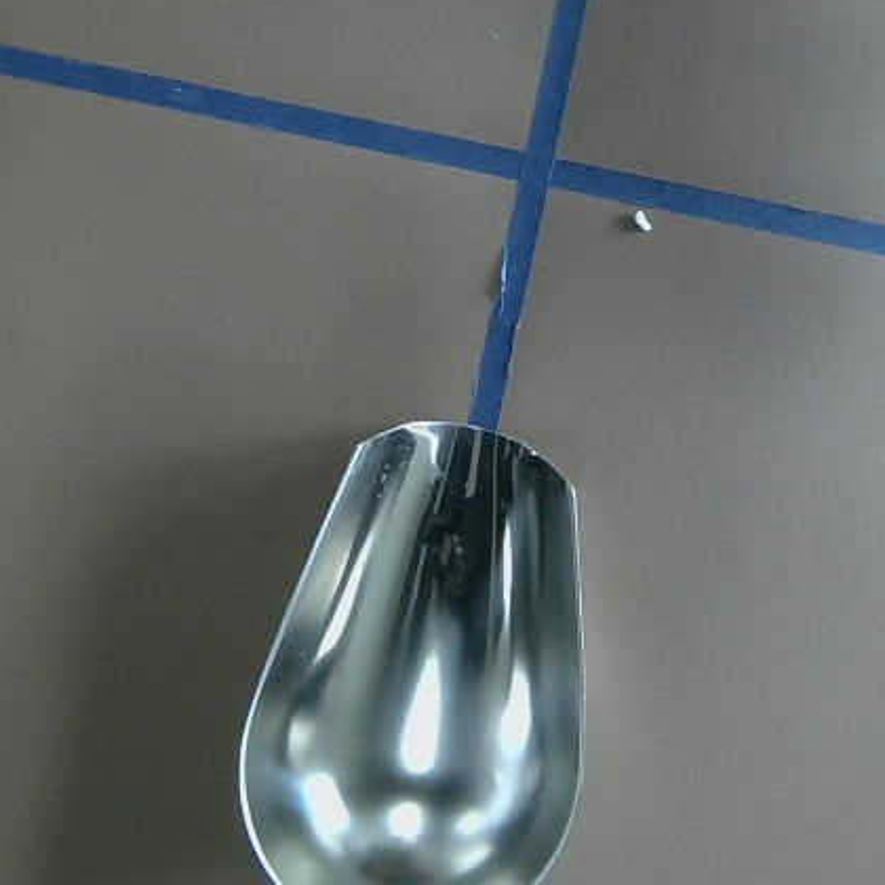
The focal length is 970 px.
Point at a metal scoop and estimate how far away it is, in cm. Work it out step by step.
Location: (411, 746)
Endpoints: (270, 653), (580, 653)
Size in the image = 580 - 270 = 310 px
Actual size: about 9.4 cm
Depth = focal length * actual size / size in the image = 970 * 9.4 / 310 = 29.4 cm
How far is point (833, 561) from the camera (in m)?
0.32
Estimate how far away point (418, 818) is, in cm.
29.2
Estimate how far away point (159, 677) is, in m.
0.32
